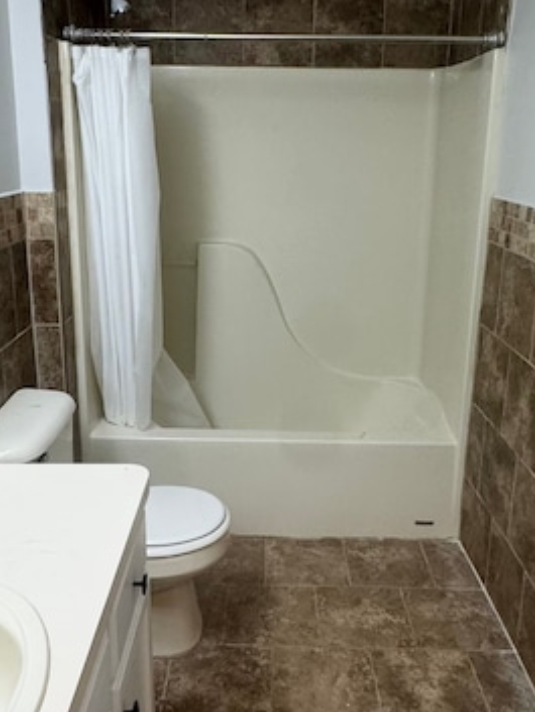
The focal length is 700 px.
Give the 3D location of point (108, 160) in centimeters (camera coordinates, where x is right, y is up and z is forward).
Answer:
(-53, 67, 231)

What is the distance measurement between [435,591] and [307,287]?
4.47ft

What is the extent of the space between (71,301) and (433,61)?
1.74 meters

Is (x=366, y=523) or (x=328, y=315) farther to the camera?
(x=328, y=315)

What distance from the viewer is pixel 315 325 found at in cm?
316

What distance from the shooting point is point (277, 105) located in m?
2.87

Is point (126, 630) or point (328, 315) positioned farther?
point (328, 315)

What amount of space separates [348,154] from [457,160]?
50cm

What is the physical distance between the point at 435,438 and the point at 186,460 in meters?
0.92

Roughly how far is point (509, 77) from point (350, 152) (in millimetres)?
878

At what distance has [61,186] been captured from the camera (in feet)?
7.41

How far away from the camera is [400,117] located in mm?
2885

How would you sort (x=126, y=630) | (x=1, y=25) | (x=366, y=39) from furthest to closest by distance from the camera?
(x=366, y=39) → (x=1, y=25) → (x=126, y=630)

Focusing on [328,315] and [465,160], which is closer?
[465,160]

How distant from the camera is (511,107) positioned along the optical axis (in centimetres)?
215

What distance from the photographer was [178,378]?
2.88 m

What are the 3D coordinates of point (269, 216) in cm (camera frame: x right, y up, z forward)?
(1, 62, 303)

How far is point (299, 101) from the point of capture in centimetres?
286

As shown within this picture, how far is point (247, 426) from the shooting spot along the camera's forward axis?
10.2 feet

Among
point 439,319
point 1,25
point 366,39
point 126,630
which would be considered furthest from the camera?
point 439,319

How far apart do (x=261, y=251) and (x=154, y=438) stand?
0.98 metres

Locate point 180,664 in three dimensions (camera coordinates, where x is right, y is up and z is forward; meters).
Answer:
(-0.25, -0.87, 2.08)

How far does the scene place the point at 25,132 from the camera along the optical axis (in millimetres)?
2085
